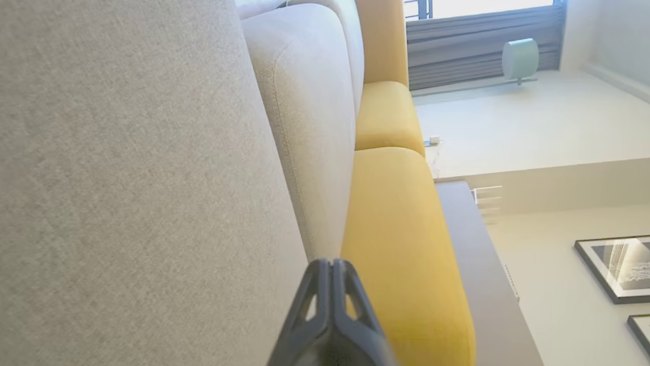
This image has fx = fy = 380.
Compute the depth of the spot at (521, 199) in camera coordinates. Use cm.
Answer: Approximately 212 centimeters
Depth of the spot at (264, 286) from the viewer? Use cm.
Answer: Approximately 33 centimeters
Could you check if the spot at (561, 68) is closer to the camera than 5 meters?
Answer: Yes
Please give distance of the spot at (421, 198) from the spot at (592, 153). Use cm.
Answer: Approximately 141 centimeters
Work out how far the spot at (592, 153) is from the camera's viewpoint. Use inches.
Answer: Approximately 83 inches
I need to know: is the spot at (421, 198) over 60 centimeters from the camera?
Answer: Yes
